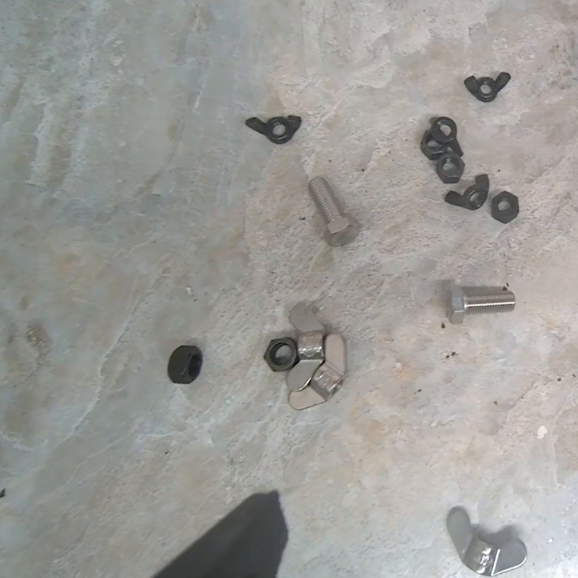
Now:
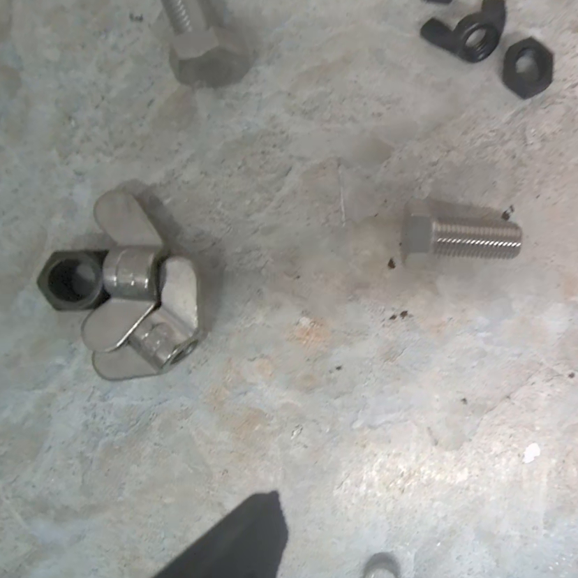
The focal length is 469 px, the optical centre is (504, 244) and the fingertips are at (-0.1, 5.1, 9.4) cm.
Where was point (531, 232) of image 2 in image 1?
[521, 296]
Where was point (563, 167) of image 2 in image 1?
[534, 256]
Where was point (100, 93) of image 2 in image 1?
[286, 258]
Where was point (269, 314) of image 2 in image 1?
[378, 363]
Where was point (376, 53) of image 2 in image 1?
[422, 213]
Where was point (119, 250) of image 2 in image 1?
[304, 335]
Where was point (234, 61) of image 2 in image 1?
[354, 230]
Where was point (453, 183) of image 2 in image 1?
[472, 275]
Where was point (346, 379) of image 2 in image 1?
[424, 396]
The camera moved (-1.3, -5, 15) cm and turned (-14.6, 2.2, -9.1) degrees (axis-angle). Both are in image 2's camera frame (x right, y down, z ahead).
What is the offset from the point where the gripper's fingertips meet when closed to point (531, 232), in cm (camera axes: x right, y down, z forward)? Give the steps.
Same point in image 1: (521, 296)
Lens distortion: small, but non-square pixels can throw off triangulation
Depth by eye ~ 21.5 cm
Right of the camera = (x - centre x) * depth / focal length = (531 - 504) * 21.5 / 469 = 1.2 cm
Down from the camera = (y - centre y) * depth / focal length = (232 - 244) * 21.5 / 469 = -0.6 cm
Offset = (right, down, depth) - fingertips = (1.2, -0.6, 21.5) - (-0.1, 5.1, 9.4) = (1.3, -5.7, 12.1) cm
If I closed now, would that point be between the fingertips? no
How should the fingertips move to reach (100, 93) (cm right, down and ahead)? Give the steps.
Same point in image 1: (286, 258)
Lens distortion: small
With the camera's turn undone = (286, 258) rotated by (14.6, -2.2, 9.1) degrees = (266, 98)
Disparity in x = 266 - 100 = 166 px
Pixels from centre = 266 - 504 = -238 px
Depth = (focal length * move right - pixels from centre * move ahead) / disparity = (469 * (-1.3) - (-238) * 15) / 166 = (-609.7 - (-3570)) / 166 = 2960.3 / 166 = 17.8 cm
Right of the camera ~ -15.3 cm
Down from the camera ~ -5.4 cm
Offset = (right, down, depth) - fingertips = (-15.3, -5.4, 17.8) - (-0.1, 5.1, 9.4) = (-15.2, -10.5, 8.4) cm
If I closed now, would that point be between the fingertips? no
